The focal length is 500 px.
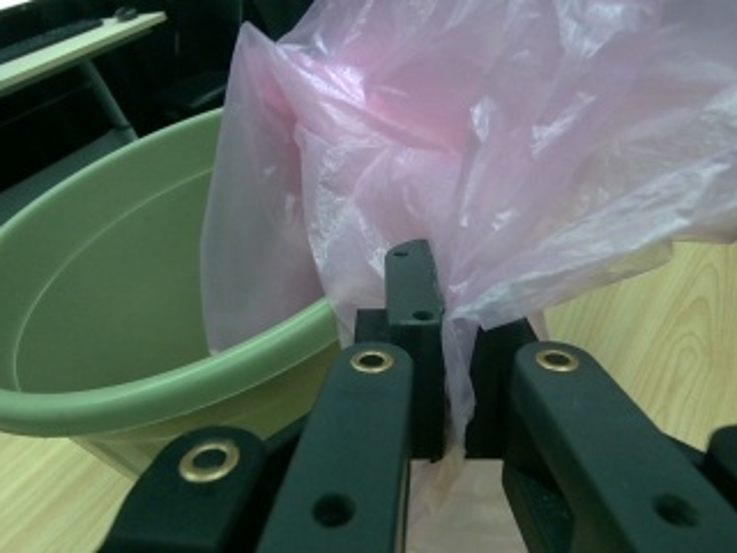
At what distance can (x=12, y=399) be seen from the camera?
144 mm

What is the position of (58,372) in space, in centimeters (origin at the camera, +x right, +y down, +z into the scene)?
(-14.0, 4.3, 23.2)

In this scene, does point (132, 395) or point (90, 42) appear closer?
point (132, 395)

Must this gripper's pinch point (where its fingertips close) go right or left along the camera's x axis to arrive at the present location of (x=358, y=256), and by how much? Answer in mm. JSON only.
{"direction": "left", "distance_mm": 18}

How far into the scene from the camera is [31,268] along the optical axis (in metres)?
0.240

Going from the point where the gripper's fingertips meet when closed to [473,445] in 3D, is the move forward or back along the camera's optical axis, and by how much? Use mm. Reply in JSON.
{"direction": "back", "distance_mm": 24}

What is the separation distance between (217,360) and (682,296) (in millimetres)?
350

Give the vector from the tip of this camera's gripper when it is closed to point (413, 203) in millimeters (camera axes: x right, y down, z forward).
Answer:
(-5, -25, 13)

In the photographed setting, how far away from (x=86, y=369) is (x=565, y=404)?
25.0cm

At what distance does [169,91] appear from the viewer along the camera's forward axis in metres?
2.013

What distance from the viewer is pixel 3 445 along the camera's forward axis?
1.357 feet

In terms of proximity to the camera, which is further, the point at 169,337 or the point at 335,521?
the point at 169,337

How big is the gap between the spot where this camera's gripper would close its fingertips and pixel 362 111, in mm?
68

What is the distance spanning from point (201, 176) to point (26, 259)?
0.103 metres

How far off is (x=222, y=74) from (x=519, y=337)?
7.088 ft

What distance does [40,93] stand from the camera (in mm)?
1805

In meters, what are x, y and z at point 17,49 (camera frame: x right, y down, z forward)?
(-1.059, -0.687, 1.544)

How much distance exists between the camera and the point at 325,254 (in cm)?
12.2

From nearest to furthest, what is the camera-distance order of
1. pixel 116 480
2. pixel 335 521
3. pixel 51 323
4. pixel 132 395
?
pixel 335 521
pixel 132 395
pixel 51 323
pixel 116 480

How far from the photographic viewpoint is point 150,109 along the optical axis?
6.669 ft

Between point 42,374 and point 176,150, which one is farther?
point 176,150

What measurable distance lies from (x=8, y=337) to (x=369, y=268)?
0.596 feet

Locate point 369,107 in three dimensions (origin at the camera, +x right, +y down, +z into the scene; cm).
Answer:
(0.1, -5.1, 15.1)

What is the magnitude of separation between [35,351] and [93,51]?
1581mm

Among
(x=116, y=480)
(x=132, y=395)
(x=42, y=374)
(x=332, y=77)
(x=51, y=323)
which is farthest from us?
(x=116, y=480)

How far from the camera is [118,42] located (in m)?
1.544

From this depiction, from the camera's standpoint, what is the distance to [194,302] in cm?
31.2
